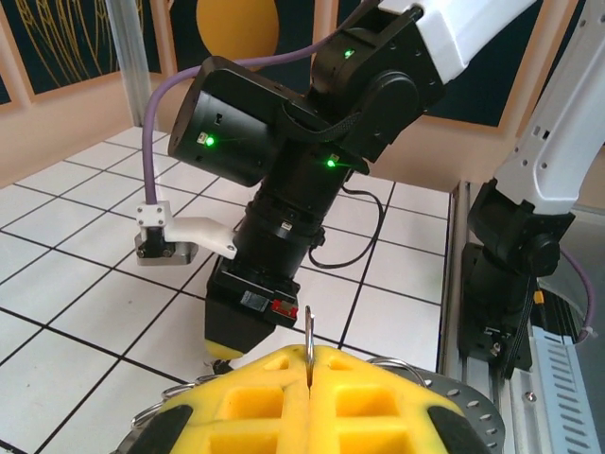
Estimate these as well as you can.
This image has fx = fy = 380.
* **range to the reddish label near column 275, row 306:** 10.5 in
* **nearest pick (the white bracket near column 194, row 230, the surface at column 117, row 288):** the white bracket near column 194, row 230
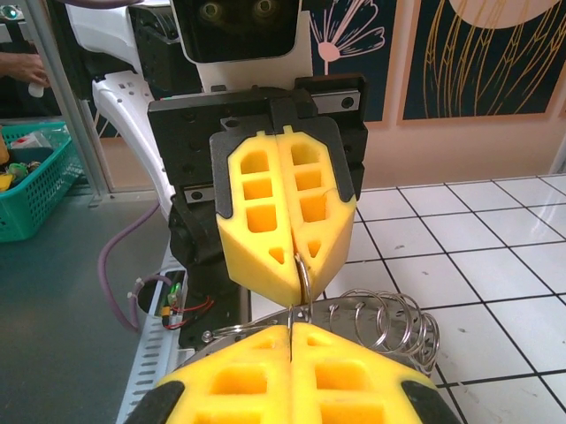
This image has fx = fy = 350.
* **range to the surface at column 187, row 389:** 2.4 in
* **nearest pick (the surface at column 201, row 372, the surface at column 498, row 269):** the surface at column 201, row 372
